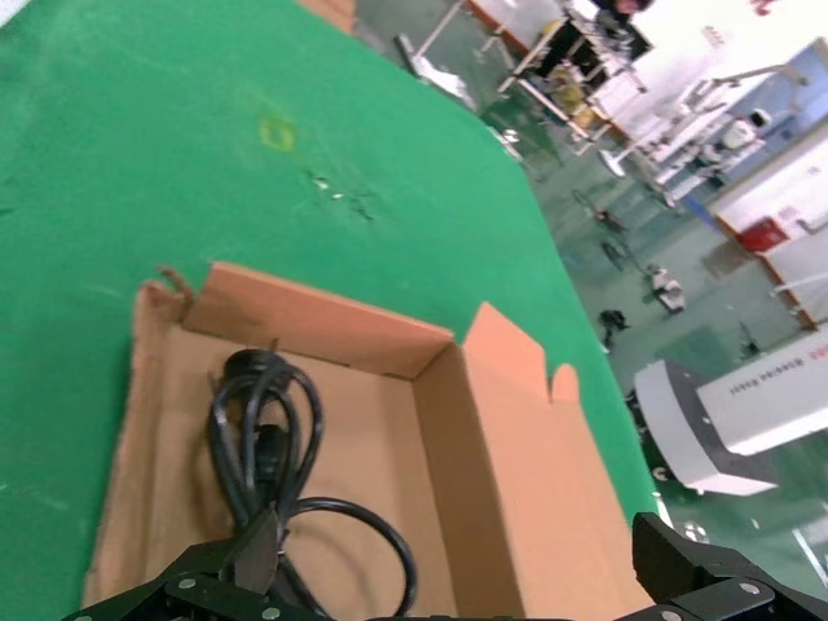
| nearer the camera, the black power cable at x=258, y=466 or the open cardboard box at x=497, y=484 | black power cable |
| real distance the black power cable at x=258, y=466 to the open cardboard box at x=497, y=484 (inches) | 6 |
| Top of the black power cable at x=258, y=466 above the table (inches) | 2 |
